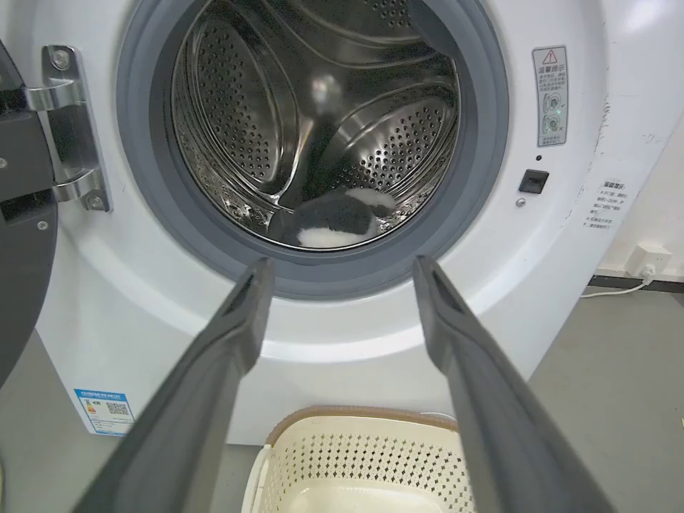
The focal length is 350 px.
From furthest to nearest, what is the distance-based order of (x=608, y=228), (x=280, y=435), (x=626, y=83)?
(x=280, y=435)
(x=608, y=228)
(x=626, y=83)

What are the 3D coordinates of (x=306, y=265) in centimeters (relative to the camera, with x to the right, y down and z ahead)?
(-4.5, 1.1, 42.8)

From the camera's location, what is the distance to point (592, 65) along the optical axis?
0.848 feet

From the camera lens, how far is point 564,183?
0.32 m

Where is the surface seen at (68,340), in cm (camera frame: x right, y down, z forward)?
(-31.8, 9.7, 40.3)

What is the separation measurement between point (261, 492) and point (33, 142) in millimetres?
398

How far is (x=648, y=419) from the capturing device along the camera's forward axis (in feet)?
2.23

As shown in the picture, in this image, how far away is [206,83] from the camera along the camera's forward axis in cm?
62.1

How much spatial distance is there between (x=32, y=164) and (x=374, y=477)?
55.1 centimetres

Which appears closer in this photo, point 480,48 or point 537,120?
point 480,48

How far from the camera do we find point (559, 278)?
358mm

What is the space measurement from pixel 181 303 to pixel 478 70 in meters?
0.37

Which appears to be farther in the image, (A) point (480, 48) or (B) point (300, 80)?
(B) point (300, 80)

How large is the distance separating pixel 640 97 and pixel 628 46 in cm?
4.3

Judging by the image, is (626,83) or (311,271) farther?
(311,271)

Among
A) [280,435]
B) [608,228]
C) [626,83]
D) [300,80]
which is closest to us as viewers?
[626,83]

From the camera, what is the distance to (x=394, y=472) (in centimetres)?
51.4

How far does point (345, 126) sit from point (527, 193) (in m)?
0.42

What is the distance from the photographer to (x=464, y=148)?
0.33 meters

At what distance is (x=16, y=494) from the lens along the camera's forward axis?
18.26 inches

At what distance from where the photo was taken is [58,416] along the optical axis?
22.02 inches

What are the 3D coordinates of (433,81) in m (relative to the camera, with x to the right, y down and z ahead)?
(0.163, -0.316, 0.617)

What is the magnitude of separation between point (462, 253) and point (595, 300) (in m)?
0.88
